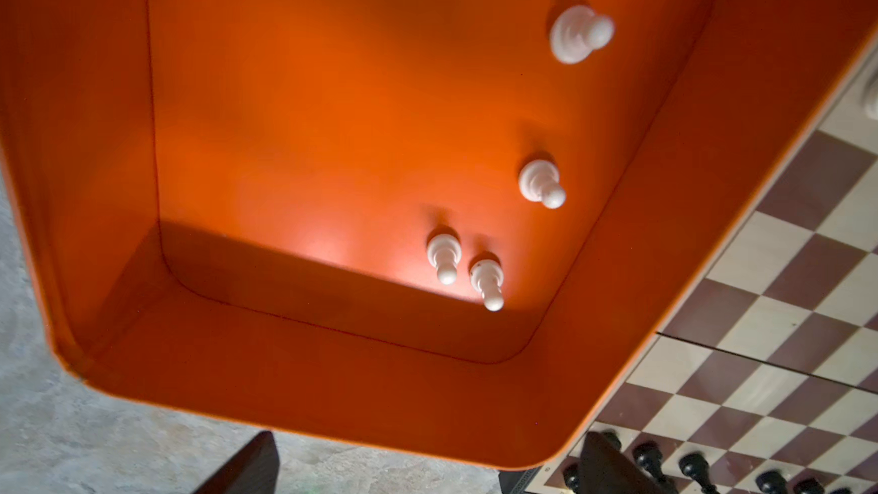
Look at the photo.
If the image were rotated a full 360 degrees, which side would the bare brown square near (828, 165) be on, left or right?
Answer: right
Does a tool sliding straight from the bare brown square near (828, 165) to the white pawn near (487, 270) move toward the image's left edge?
Answer: yes
Should a person facing the camera turn right to look at the orange tray near (259, 109)?
Answer: yes
